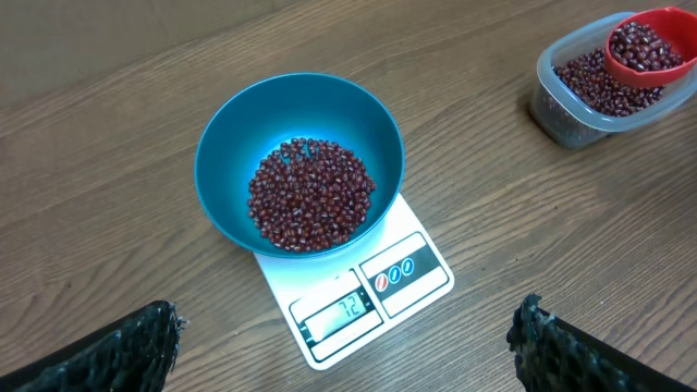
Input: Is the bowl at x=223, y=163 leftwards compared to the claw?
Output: Yes.
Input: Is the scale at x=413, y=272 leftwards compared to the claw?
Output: No.
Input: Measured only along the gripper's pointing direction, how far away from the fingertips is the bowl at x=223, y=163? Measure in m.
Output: 0.221 metres.
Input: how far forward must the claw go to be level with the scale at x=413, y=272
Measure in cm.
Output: 19.3 centimetres.
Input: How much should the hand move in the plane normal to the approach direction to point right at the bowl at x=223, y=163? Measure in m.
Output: 0.111 metres to the left, 0.039 metres down.
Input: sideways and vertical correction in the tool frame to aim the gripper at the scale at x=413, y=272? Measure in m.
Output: 0.059 metres to the right, 0.136 metres down.
